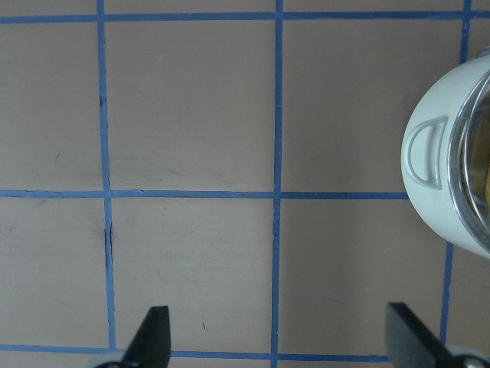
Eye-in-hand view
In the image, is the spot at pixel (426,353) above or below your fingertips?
below
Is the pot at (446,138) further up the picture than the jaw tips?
yes
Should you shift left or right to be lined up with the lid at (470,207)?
right
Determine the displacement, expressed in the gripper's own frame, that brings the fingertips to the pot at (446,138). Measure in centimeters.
18.3 right, 8.3 up, 19.5 forward
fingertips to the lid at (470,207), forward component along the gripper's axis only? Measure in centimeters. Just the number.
18.8
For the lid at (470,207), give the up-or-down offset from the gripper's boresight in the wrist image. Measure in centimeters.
1.6 up
